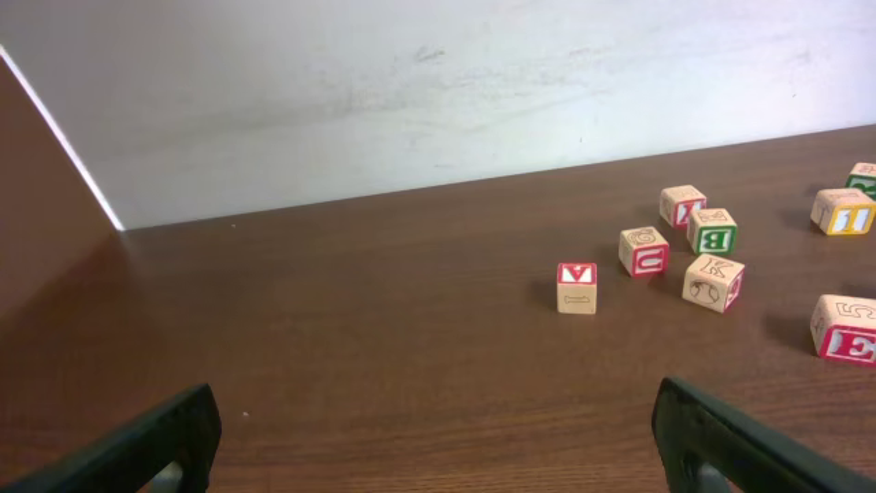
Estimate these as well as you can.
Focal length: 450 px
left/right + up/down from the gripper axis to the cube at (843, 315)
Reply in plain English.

In the tool frame, pointing the fingers straight at the cube at (843, 315) calls for a shift of 25.8 centimetres to the right and 8.9 centimetres down.

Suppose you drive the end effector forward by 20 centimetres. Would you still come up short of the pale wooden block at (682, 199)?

Yes.

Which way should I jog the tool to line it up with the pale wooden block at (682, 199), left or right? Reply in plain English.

In the photo, the pale wooden block at (682, 199) is found to the right of the gripper.

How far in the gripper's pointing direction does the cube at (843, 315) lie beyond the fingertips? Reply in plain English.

In the gripper's forward direction, the gap from the tips to the cube at (843, 315) measures 16.1 centimetres.

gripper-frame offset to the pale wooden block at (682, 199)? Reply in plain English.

The hand-frame displacement from the fingertips to the pale wooden block at (682, 199) is 23.9 centimetres to the right, 7.5 centimetres down and 34.0 centimetres forward.

